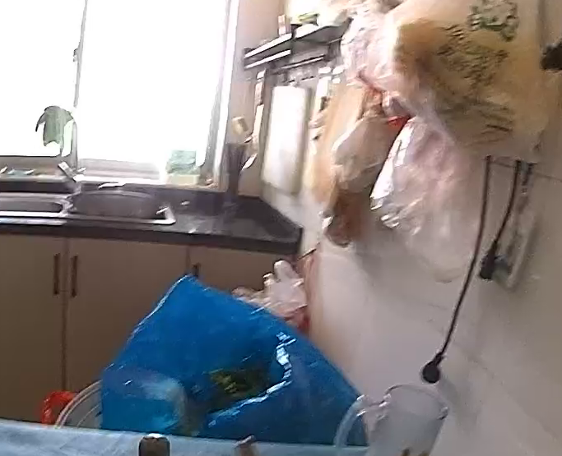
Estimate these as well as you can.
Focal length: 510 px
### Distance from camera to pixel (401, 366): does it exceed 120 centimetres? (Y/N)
N

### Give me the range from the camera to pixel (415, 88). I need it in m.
It's about 0.651 metres away.

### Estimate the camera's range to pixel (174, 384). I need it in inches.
About 33.4 inches.

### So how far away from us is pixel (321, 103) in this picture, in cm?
147.2 centimetres, roughly.

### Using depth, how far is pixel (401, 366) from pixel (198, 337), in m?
That's roughly 0.399 metres.

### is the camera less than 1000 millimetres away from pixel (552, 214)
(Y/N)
Y

